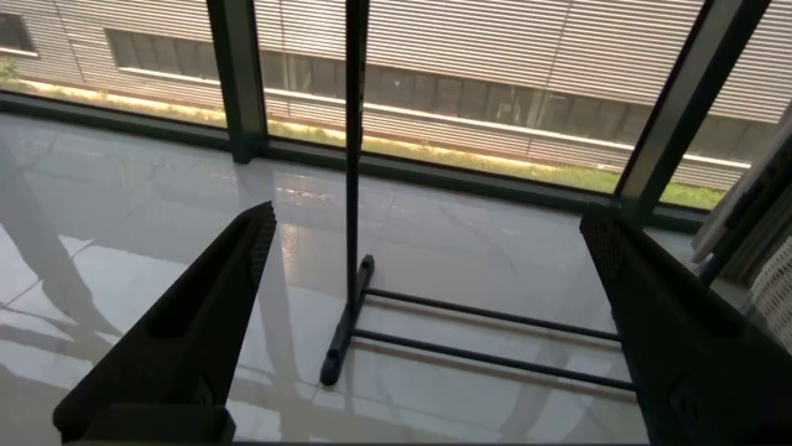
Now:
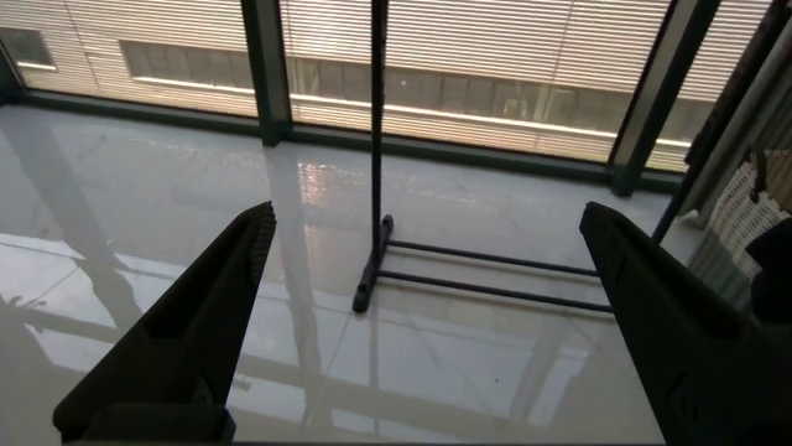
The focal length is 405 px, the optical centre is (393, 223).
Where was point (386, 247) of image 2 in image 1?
[364, 296]
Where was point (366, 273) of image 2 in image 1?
[339, 332]
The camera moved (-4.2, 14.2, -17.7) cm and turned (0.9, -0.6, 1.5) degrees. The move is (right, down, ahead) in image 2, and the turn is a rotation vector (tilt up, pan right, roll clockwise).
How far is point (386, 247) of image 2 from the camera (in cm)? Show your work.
Match in image 1: (364, 296)
Lens distortion: small
Without the rotation = (364, 296) rotated by (-0.9, 0.6, -1.5) degrees = (370, 303)
Disparity in y = 303 − 247 = 56 px
Pixels from centre = 303 − 223 = 80 px
Depth = (focal length × move down − pixels from centre × move ahead) ÷ disparity = (405 × 14.2 − 80 × (-17.7)) ÷ 56 = (5751 − (-1416)) ÷ 56 = 7167 ÷ 56 = 128.0 cm
